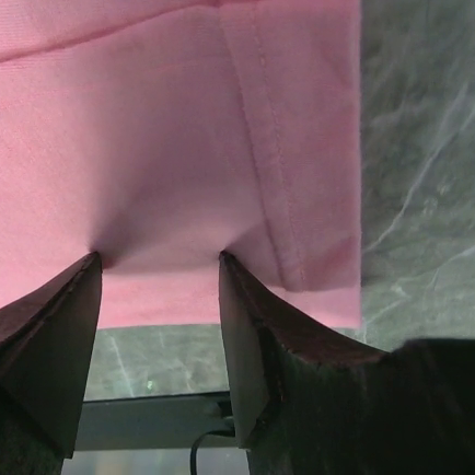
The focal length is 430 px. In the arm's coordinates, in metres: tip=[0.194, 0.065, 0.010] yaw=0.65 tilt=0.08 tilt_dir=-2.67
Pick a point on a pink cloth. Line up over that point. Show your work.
Pink cloth: at (30, 108)
Spot straight below the gripper: (158, 260)
Error right in the picture ~ -0.030 m
Error up in the picture ~ 0.061 m
Picture right, in the arm's axes = (cos(yaw), sin(yaw)) = (cos(0.65), sin(0.65)) = (0.796, 0.605)
Picture up, in the arm's axes = (-sin(yaw), cos(yaw)) = (-0.605, 0.796)
Move = error right * picture right + error up * picture up = -0.030 * (0.796, 0.605) + 0.061 * (-0.605, 0.796) = (-0.061, 0.030) m
New position = tip + move = (0.194, 0.065) + (-0.061, 0.030) = (0.133, 0.095) m
Distance to move = sqrt((-0.061)**2 + 0.030**2) = 0.068 m
Lined up to begin with (within 0.02 m)? 0.068 >= 0.02, so no
